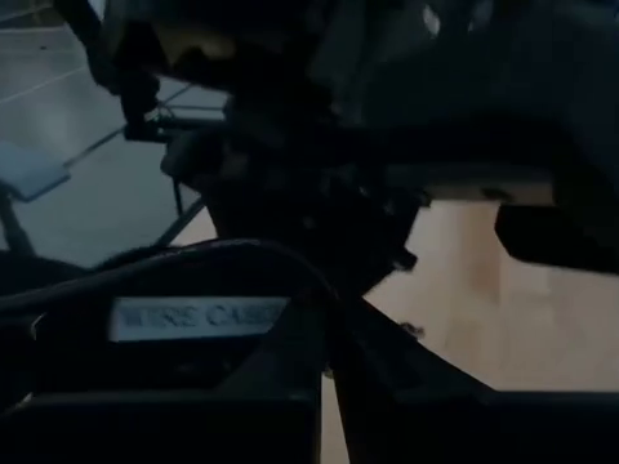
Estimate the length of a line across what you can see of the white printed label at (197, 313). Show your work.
True size ~ 1.1 cm
Opposite edges: (197, 297), (197, 338)
Size in pixels = 338 - 297 = 41 px
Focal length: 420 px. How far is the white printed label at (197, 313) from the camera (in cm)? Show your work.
Depth = focal length * true size / size in pixels = 420 * 1.1 / 41 = 11.3 cm
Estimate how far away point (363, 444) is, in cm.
7.4
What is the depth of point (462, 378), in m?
0.06
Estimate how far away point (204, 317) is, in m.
0.12
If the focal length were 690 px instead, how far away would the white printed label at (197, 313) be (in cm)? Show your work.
Depth = focal length * true size / size in pixels = 690 * 1.1 / 41 = 18.5 cm
